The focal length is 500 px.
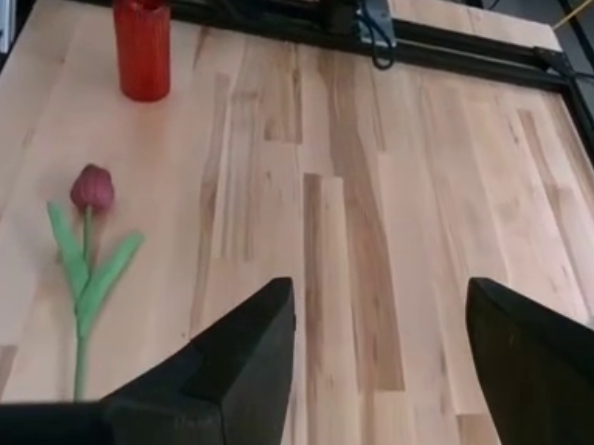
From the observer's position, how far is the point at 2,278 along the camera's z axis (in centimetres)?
42.5

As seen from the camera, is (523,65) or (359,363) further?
(523,65)

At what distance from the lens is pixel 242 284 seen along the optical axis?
461 mm

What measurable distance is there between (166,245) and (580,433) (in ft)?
1.423

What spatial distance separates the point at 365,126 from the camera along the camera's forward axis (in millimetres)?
606

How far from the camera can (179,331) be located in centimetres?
42.7

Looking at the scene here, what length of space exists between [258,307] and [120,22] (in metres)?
0.486

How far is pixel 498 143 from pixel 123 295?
0.487 m

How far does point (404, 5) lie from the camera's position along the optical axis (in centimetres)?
76.8

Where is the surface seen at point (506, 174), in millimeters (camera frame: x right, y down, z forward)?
(264, -61, 610)

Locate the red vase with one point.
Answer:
[143,39]

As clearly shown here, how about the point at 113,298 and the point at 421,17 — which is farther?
the point at 421,17

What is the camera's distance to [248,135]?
56.1 centimetres

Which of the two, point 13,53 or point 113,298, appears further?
point 13,53

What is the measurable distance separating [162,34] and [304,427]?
0.392 metres

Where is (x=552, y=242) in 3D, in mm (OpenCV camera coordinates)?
(300, 24, 562)

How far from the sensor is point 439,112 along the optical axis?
64.9 centimetres

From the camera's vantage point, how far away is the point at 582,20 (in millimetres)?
2771
